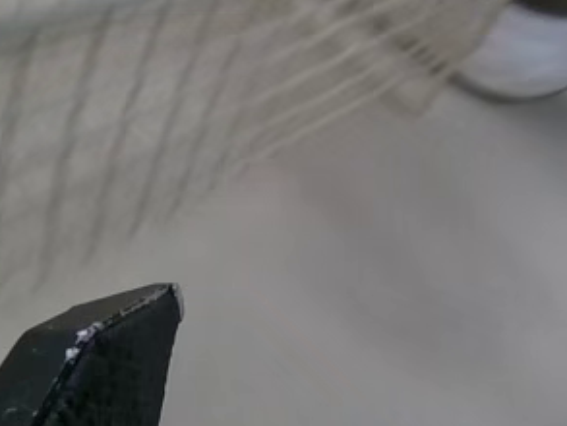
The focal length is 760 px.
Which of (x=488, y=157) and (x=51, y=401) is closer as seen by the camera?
(x=51, y=401)

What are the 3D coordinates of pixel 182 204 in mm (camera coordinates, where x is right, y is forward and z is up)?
(-28, 226, 2)

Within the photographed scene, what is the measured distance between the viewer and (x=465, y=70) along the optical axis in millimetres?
325

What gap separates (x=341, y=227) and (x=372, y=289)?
0.94 inches

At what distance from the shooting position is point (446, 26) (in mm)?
310

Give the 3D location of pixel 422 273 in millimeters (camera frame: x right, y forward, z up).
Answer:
(45, 241, -20)

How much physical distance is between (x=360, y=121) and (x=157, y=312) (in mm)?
198

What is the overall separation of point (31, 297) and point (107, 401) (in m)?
0.121

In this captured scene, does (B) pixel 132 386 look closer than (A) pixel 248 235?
Yes

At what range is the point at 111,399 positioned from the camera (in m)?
0.078

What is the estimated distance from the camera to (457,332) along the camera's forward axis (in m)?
0.230

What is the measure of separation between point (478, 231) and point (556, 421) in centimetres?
7.3

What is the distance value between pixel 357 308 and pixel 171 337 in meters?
0.131

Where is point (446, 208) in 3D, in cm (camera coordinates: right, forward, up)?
(5.8, 26.6, 0.2)

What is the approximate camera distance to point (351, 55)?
0.299 meters

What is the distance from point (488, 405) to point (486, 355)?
0.059 ft

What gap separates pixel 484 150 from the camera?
0.971 feet

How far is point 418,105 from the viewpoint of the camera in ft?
0.981

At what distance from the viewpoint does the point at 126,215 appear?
0.708 feet

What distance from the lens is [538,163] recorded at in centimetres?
30.2
